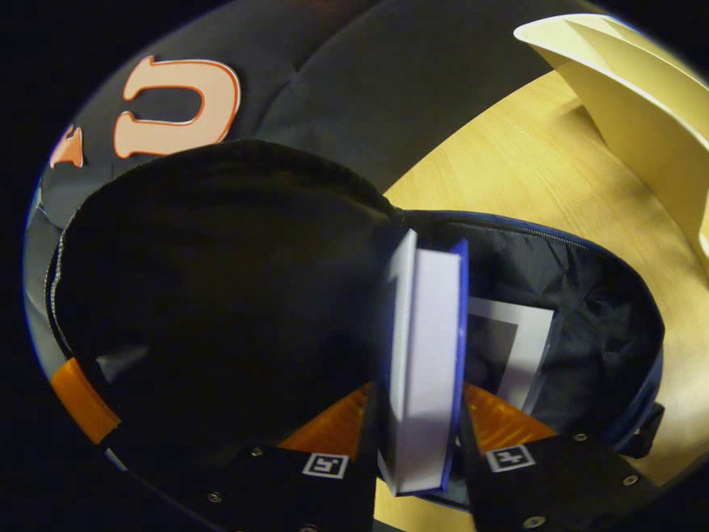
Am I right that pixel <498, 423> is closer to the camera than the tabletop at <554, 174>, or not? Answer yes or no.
Yes
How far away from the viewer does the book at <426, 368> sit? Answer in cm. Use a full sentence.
The distance between the lens and the book at <426, 368> is 9.9 cm.
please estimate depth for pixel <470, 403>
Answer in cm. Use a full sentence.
The range from the camera to pixel <470, 403> is 9.8 cm.
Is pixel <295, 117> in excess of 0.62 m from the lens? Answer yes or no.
No
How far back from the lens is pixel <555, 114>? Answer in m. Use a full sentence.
Pixel <555, 114> sits 0.221 m from the camera.
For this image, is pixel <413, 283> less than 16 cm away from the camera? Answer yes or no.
Yes
